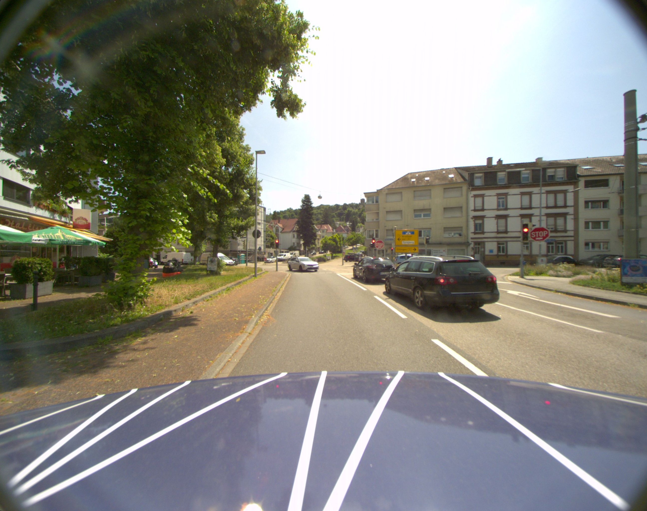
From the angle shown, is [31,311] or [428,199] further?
[428,199]

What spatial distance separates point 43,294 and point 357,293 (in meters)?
11.3

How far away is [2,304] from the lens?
7.02 meters

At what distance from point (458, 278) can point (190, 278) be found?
1379 centimetres

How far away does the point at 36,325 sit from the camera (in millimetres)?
4539

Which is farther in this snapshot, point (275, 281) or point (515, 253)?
point (515, 253)

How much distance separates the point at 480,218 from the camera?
3283cm

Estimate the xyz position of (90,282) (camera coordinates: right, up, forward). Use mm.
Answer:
(-10606, -1114, 10285)

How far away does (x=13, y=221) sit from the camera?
12.7 m

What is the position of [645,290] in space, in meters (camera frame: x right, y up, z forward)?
(11.60, -1.16, 8.22)

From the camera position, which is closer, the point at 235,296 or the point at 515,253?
the point at 235,296

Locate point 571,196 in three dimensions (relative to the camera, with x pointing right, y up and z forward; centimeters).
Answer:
(3340, 828, 3072)

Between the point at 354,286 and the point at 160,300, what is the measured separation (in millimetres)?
8403

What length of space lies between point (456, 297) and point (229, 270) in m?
19.0

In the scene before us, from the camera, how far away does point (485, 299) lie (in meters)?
5.51

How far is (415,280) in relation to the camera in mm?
6686

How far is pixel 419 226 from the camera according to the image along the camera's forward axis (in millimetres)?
35222

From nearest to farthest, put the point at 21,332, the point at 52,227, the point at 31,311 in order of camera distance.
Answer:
the point at 21,332
the point at 31,311
the point at 52,227

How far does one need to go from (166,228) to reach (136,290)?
5.65ft

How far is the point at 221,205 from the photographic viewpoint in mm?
14679

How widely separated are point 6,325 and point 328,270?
20.9m

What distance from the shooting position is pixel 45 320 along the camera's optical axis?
476 cm

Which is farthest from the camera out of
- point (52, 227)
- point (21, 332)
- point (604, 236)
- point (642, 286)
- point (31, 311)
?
point (604, 236)
